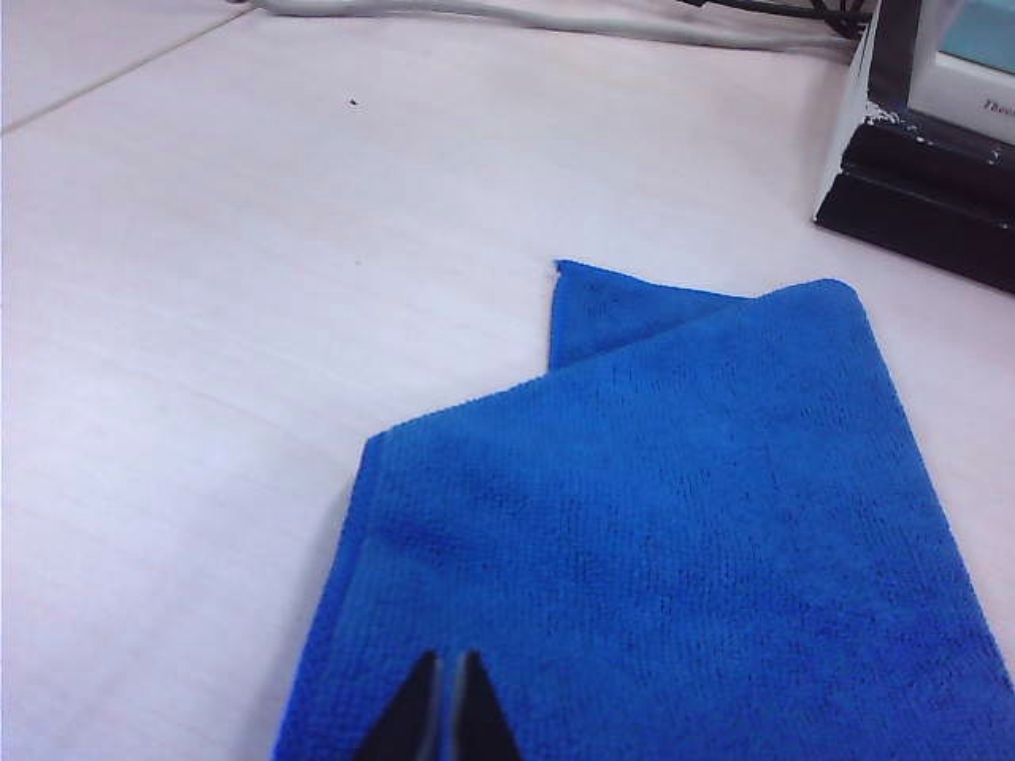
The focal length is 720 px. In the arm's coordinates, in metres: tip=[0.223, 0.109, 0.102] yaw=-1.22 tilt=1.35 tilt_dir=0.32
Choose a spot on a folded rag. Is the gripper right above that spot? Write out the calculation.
Folded rag: pixel (684, 522)
Going straight down, the gripper lands: below the picture
Gap right in the picture: about 0.061 m
Gap up in the picture: about 0.069 m
Picture right, in the arm's axes = (cos(yaw), sin(yaw)) = (cos(-1.22), sin(-1.22)) = (0.344, -0.939)
Picture up, in the arm's axes = (-sin(yaw), cos(yaw)) = (0.939, 0.344)
Move = gap right * picture right + gap up * picture up = 0.061 * (0.344, -0.939) + 0.069 * (0.939, 0.344) = (0.086, -0.034) m
New position = tip + move = (0.223, 0.109) + (0.086, -0.034) = (0.309, 0.075) m
Distance to move = sqrt(0.086^2 + (-0.034)^2) = 0.092 m
Lined up (within 0.02 m)? 0.092 >= 0.02, so no
